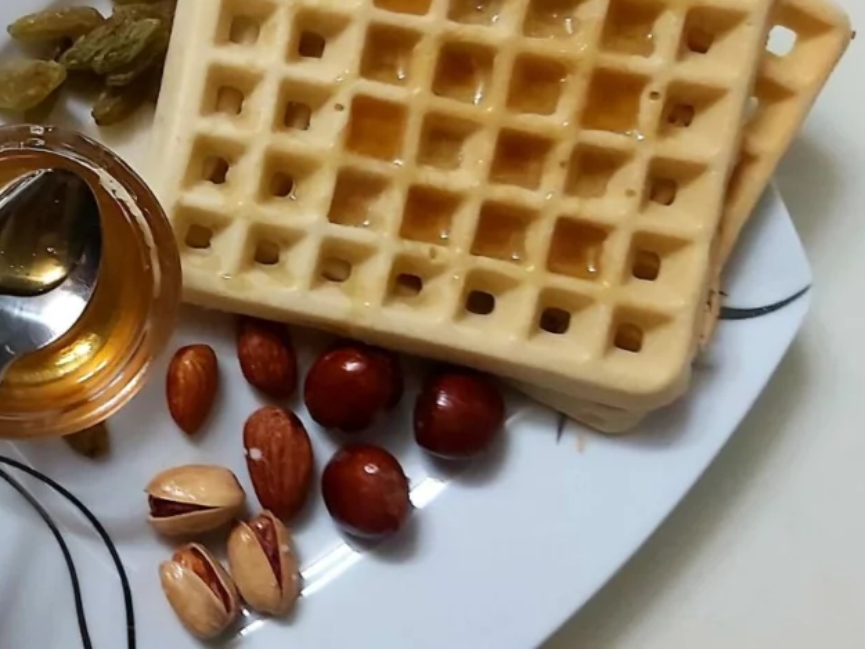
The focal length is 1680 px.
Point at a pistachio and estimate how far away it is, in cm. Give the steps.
Pixel: (265, 565)
Endpoints: (252, 519), (278, 615)
Size in pixels = sqrt((278 - 252)**2 + (615 - 519)**2) = 99 px
Actual size ~ 2.0 cm
Distance = focal length * actual size / size in pixels = 1680 * 2.0 / 99 = 33.9 cm
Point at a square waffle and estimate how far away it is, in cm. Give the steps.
Pixel: (759, 148)
Endpoints: (601, 428), (831, 3)
Size in pixels = sqrt((831 - 601)**2 + (428 - 3)**2) = 483 px
Actual size ~ 9.8 cm
Distance = focal length * actual size / size in pixels = 1680 * 9.8 / 483 = 34.1 cm
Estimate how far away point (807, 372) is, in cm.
36.0
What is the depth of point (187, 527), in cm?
33.6
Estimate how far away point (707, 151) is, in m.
0.333
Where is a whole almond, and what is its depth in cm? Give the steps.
Pixel: (278, 461)
Endpoints: (270, 407), (288, 520)
Size in pixels = sqrt((288 - 270)**2 + (520 - 407)**2) = 114 px
Actual size ~ 2.3 cm
Distance = focal length * actual size / size in pixels = 1680 * 2.3 / 114 = 33.9 cm
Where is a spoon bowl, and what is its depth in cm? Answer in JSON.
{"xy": [35, 264], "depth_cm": 33.4}
